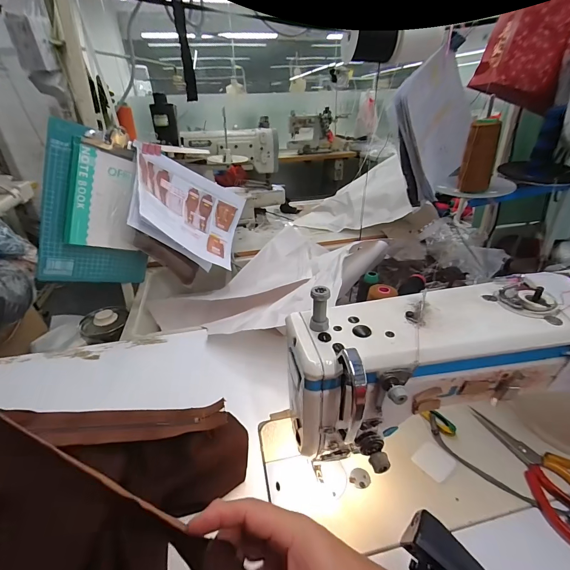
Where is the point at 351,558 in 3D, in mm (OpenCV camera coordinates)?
(49, 199, 227)

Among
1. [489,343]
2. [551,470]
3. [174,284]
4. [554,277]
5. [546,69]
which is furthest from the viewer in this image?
[174,284]

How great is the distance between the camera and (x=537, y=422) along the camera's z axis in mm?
431

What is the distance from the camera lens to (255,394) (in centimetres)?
51.2

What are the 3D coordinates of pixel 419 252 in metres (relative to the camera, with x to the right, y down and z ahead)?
(0.459, -0.109, 1.061)

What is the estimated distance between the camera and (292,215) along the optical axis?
1.347 metres

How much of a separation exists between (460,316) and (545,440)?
0.911 feet

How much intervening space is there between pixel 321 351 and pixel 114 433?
0.250 meters

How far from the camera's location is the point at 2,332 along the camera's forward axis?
1342mm

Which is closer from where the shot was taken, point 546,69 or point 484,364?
point 484,364

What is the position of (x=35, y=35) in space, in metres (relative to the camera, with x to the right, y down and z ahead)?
(-0.540, -0.541, 0.675)

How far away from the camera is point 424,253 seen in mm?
1049

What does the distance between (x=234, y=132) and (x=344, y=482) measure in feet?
3.769

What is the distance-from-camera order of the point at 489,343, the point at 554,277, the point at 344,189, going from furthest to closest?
1. the point at 344,189
2. the point at 554,277
3. the point at 489,343

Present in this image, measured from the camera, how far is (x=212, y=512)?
237mm

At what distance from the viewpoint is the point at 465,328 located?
0.936ft

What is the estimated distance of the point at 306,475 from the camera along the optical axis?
39.1 centimetres

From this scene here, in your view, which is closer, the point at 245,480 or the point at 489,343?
the point at 489,343

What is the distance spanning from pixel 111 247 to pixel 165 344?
255 mm

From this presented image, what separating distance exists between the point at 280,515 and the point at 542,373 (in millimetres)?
267

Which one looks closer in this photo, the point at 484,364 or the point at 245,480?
the point at 484,364

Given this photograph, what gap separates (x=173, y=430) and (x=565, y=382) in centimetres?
41.8

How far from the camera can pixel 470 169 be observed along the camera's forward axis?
540 mm
